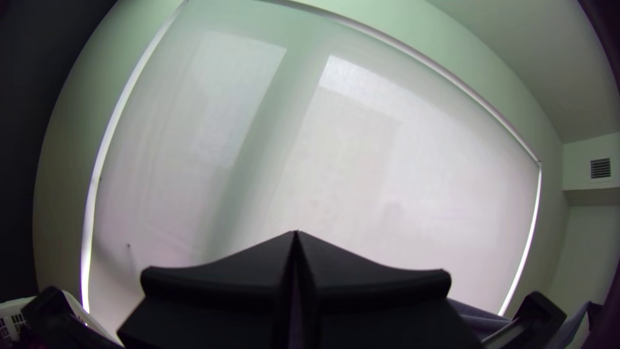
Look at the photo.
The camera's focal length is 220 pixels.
[request] how about point (x=452, y=256), is it farther than 900 millimeters from the camera
Yes or no?
[reply] no
[request] What's the 3D distance point (x=159, y=188) to point (x=236, y=164)? Give it in mm. Just the number.
[reply] 249
[request] I want to know how far point (x=462, y=43) is from the camera. Give it in mm. Just the number.
[reply] 650
[request] I need to know if point (x=236, y=164) is closer than 440 millimeters to the camera. Yes or no?
[reply] no
